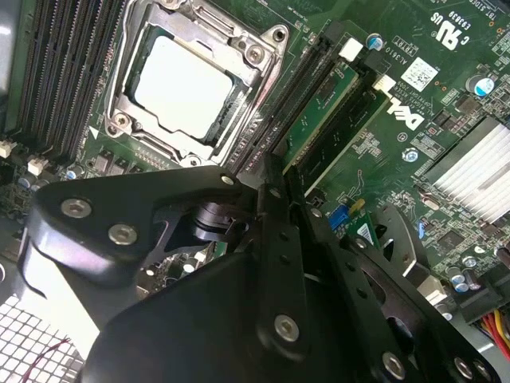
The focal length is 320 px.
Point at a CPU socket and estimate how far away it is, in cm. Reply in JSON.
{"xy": [194, 76], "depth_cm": 15.7}
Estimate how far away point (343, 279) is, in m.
0.088
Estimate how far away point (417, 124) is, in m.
0.162
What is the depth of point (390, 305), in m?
0.103
